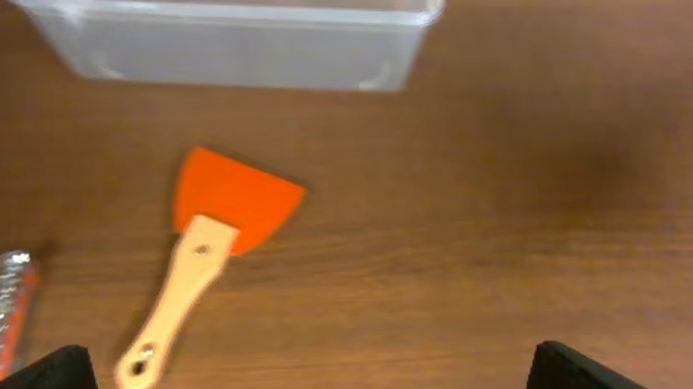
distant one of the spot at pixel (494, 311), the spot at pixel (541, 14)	The spot at pixel (541, 14)
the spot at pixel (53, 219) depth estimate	34 cm
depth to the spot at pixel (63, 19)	32 cm
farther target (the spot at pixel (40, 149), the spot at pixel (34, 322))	The spot at pixel (40, 149)
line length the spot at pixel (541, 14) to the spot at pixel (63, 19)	44 cm
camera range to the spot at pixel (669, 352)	34 cm
